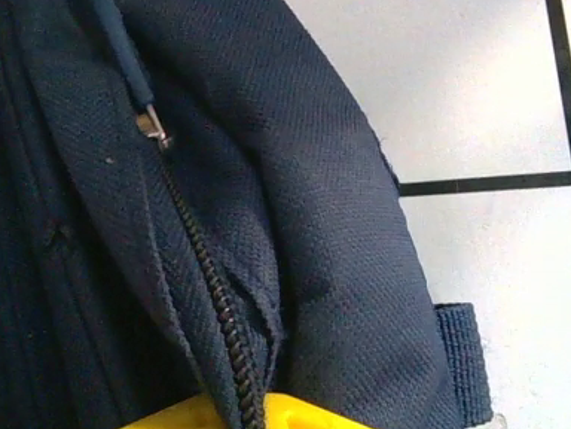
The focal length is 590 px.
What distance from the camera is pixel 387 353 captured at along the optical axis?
0.099 metres

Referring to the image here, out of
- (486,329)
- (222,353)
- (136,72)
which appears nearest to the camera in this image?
(222,353)

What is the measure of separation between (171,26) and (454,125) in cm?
8.6

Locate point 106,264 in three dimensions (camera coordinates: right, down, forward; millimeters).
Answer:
(-32, 9, 102)

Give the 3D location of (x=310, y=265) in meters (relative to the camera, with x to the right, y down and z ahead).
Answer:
(0.004, 0.009, 0.100)

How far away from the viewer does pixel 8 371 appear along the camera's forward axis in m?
0.108

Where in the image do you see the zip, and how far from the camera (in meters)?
[204,252], 0.089 meters

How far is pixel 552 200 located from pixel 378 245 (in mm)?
71

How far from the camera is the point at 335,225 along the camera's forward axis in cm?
10.3

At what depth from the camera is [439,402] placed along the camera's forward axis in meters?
0.104

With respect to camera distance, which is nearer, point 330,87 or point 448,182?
point 330,87

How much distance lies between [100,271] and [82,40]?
0.154ft

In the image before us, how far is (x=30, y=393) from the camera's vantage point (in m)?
0.107

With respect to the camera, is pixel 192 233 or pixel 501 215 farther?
pixel 501 215

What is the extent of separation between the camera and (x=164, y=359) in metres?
0.100

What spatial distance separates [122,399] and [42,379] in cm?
2.2

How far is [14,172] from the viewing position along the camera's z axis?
0.369 ft

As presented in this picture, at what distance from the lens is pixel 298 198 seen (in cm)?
10.3
